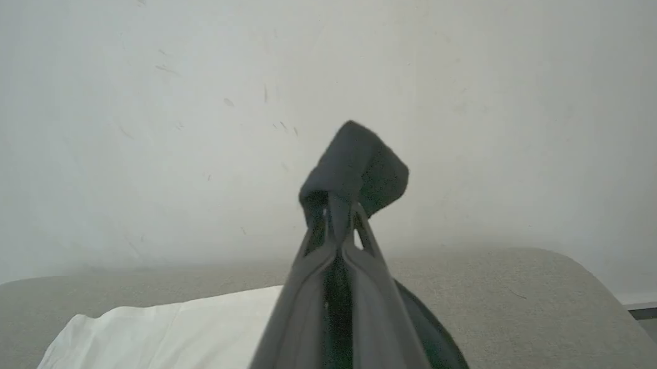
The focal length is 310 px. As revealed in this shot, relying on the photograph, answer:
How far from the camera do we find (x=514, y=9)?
38.5cm

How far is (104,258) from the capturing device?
71.5 cm

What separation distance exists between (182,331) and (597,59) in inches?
26.87

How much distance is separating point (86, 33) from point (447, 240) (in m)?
0.70

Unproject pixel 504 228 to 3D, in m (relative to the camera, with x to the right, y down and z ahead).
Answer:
(0.333, 0.084, 0.576)

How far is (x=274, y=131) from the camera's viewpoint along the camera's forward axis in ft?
1.67

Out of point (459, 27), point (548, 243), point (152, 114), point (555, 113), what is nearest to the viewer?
point (459, 27)

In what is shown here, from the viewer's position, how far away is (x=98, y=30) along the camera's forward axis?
445 mm

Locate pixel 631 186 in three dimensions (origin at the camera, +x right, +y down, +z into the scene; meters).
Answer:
(0.531, 0.005, 0.505)

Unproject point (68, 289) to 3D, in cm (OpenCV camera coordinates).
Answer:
(-45.6, 18.4, 54.9)

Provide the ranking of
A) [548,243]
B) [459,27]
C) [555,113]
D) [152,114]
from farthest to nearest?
1. [548,243]
2. [152,114]
3. [555,113]
4. [459,27]

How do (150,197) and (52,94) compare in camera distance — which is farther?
(150,197)

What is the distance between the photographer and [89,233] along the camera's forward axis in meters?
0.68

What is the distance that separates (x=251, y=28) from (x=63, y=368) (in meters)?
0.50

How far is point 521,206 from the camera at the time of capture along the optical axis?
1.798 ft

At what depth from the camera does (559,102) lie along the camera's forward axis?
442mm

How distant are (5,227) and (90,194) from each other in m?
0.28

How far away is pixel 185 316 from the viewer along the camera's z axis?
43.8 centimetres

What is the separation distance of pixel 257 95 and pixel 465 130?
33.3 centimetres

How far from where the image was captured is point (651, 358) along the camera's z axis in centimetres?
31.0

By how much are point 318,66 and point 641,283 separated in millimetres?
804

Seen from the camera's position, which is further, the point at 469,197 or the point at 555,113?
the point at 469,197

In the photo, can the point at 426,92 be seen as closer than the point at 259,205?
Yes
